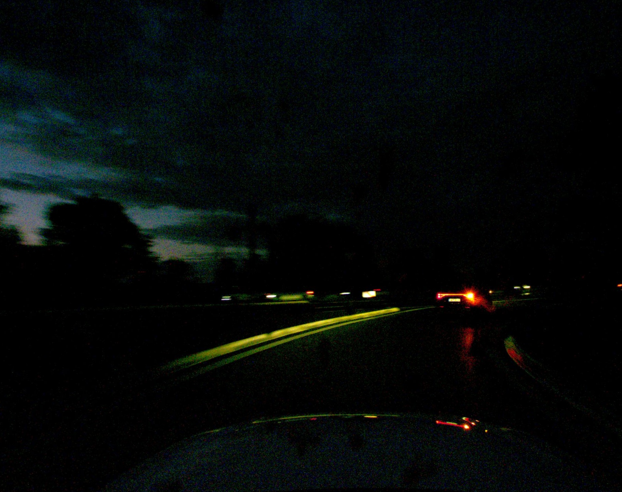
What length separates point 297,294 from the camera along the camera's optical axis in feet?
107

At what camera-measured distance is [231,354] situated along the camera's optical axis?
7.42 meters

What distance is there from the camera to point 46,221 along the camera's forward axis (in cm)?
3915

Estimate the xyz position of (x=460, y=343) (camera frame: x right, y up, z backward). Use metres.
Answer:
(3.95, -2.56, -8.25)

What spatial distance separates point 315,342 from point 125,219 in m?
39.6

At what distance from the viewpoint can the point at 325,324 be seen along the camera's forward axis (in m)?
12.5

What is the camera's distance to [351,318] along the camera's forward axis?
14.4 meters

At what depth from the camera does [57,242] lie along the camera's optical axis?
3971 centimetres

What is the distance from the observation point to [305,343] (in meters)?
8.72

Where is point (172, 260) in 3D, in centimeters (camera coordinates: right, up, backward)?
(-1988, -252, -5203)

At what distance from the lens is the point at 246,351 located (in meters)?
7.79

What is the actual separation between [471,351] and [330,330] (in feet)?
16.1

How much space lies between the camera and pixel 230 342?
325 inches

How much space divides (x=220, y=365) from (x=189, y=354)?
0.81 metres

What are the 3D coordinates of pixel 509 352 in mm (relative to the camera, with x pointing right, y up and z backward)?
(4474, -2378, -6875)

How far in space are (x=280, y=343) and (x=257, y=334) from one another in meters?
0.94
